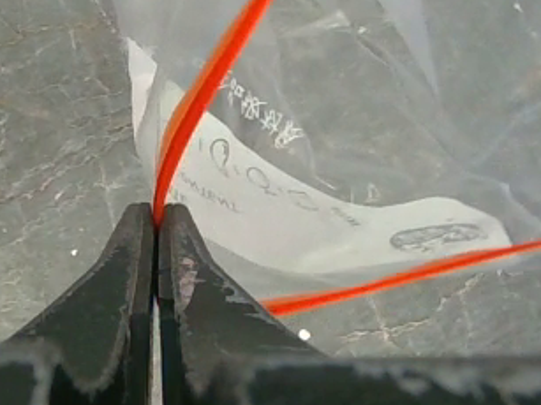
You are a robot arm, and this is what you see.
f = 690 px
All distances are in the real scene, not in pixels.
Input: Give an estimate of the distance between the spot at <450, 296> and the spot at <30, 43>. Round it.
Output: roughly 11 in
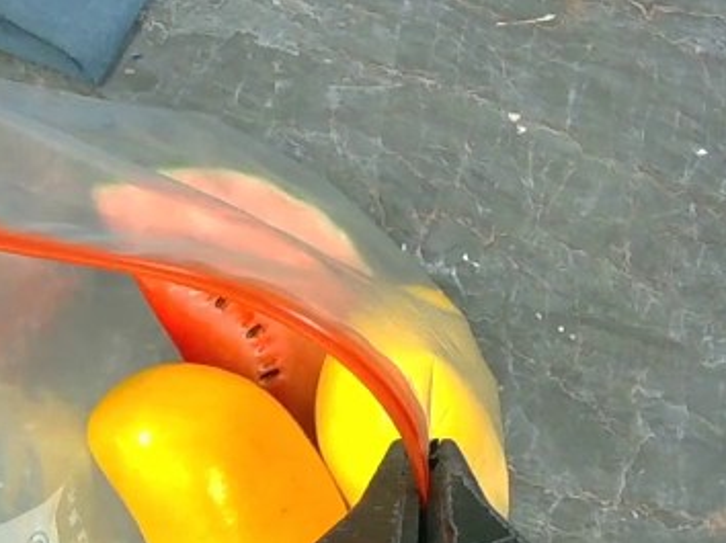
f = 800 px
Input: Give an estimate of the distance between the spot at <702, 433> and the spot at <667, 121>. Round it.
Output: roughly 7 in
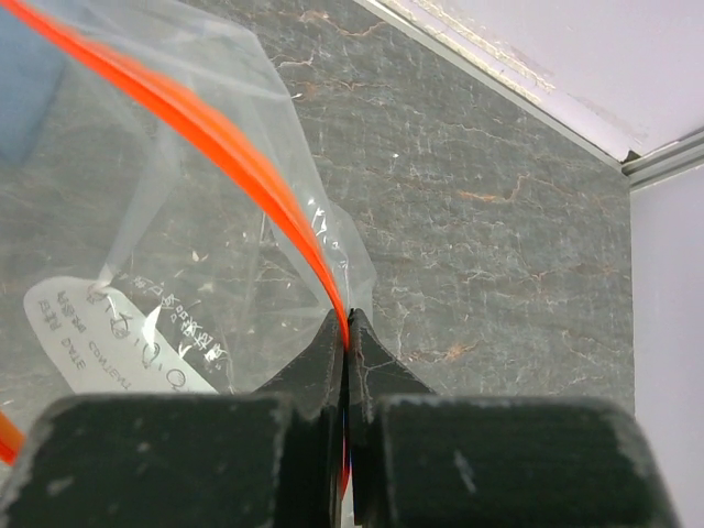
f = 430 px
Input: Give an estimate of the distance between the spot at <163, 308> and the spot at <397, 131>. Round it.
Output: roughly 11 in
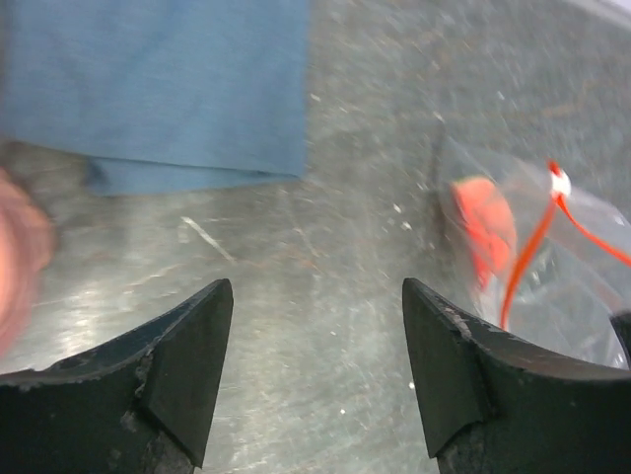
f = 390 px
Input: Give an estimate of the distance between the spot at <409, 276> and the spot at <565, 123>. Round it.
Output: roughly 13 in
